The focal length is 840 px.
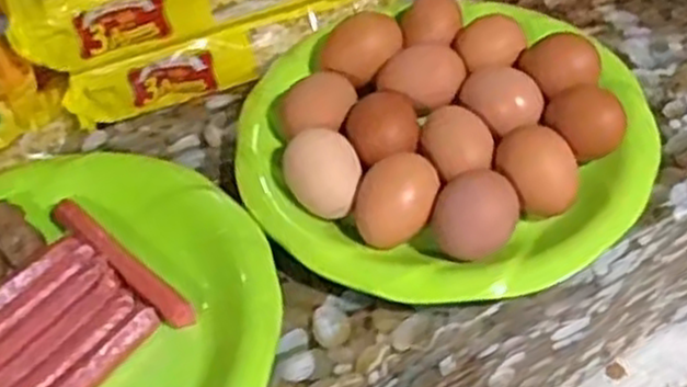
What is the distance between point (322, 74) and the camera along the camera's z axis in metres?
0.517

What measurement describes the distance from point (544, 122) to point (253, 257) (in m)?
0.179

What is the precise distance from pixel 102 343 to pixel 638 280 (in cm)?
31.3

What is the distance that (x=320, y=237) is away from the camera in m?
0.454

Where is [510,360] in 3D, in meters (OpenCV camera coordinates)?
(0.101, 0.100, 0.494)

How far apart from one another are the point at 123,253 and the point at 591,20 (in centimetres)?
35.4

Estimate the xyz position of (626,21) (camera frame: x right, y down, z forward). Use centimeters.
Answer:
(20.0, -12.2, 57.7)

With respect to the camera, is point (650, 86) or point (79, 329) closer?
point (79, 329)

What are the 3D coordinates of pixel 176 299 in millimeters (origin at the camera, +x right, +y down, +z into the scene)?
(-85, 55, 440)

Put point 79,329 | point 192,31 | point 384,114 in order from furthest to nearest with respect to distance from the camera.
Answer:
point 192,31
point 384,114
point 79,329

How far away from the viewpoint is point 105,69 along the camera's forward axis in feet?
1.703

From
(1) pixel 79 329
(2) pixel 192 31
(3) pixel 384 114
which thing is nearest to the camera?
(1) pixel 79 329

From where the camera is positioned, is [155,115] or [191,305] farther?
[155,115]

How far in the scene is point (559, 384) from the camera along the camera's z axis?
57.1 cm

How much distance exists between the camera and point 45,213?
0.495 metres

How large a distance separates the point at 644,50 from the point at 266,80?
256 millimetres

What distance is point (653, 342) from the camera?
2.115 ft

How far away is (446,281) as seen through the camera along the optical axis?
426mm

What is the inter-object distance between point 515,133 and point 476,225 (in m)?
0.063

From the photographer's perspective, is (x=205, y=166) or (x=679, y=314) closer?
(x=205, y=166)

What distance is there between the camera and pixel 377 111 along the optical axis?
478 millimetres

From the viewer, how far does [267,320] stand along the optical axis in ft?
1.371

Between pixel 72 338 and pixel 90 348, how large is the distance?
12 millimetres
